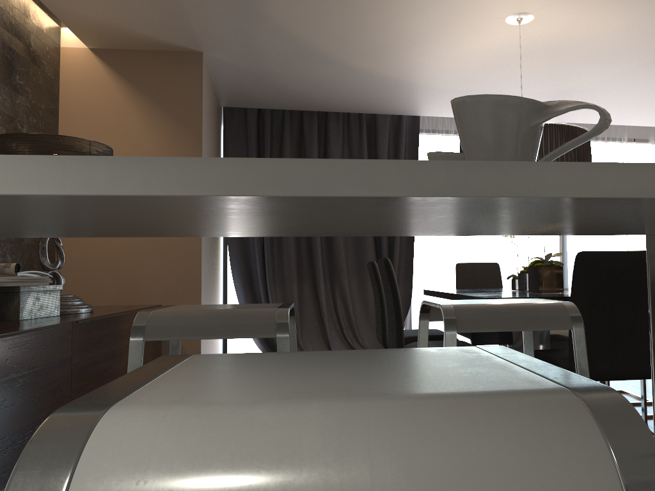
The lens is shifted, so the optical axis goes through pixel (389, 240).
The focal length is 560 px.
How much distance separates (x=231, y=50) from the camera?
406cm

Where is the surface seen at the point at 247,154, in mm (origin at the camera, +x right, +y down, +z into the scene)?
(-1438, -866, 5696)

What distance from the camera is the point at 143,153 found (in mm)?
3974

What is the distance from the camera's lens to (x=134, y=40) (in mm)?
3857

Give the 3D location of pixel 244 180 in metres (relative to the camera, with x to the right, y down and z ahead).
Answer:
(-0.15, -0.06, 0.59)

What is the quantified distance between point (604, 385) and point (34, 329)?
2.34 metres

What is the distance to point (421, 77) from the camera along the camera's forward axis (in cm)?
466

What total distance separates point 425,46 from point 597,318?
7.98ft

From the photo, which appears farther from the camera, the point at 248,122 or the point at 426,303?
the point at 248,122

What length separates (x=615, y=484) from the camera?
0.30m

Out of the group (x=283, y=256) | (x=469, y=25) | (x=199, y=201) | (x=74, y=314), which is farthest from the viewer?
(x=283, y=256)

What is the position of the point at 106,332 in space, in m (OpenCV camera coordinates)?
(-1.46, 0.48, 2.89)

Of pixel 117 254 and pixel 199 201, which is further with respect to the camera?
pixel 117 254

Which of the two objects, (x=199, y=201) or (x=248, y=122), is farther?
(x=248, y=122)

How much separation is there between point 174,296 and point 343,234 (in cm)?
313

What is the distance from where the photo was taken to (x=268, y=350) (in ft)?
18.4

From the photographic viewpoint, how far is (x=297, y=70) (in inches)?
175

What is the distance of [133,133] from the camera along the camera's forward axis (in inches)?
156

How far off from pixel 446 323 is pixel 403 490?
3.44 feet

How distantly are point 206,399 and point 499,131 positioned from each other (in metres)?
0.54

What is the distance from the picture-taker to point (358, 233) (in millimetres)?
1130

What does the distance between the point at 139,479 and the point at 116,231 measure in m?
0.82

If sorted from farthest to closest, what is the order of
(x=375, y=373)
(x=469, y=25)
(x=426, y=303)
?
(x=469, y=25)
(x=426, y=303)
(x=375, y=373)
